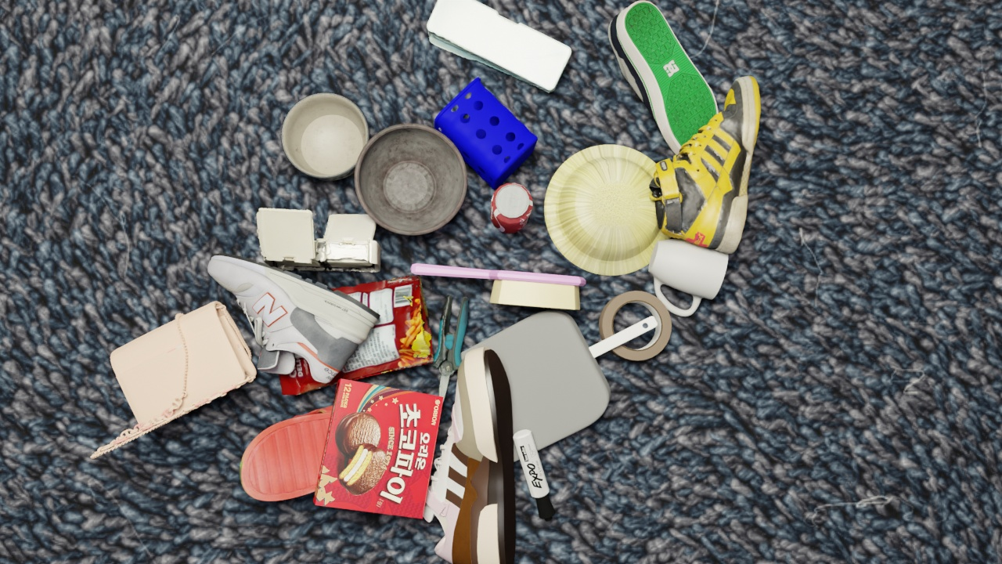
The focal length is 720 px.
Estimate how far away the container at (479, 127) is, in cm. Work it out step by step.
Edge pixels: (452, 99), (518, 168)
Real size ≈ 12.8 cm
Size in pixels = √((518 − 452)² + (168 − 99)²) = 95 px
Depth = focal length × real size / size in pixels = 720 × 12.8 / 95 = 97.0 cm
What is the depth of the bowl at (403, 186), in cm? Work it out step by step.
Edge pixels: (354, 179), (467, 179)
Real size ≈ 15.1 cm
Size in pixels = 467 − 354 = 113 px
Depth = focal length × real size / size in pixels = 720 × 15.1 / 113 = 96.2 cm
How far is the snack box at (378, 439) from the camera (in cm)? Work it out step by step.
Edge pixels: (390, 387), (367, 512)
Real size ≈ 16.0 cm
Size in pixels = √((390 − 367)² + (512 − 387)²) = 127 px
Depth = focal length × real size / size in pixels = 720 × 16.0 / 127 = 90.7 cm
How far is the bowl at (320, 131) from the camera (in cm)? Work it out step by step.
Edge pixels: (281, 136), (368, 136)
Real size ≈ 11.7 cm
Size in pixels = 368 − 281 = 87 px
Depth = focal length × real size / size in pixels = 720 × 11.7 / 87 = 96.8 cm
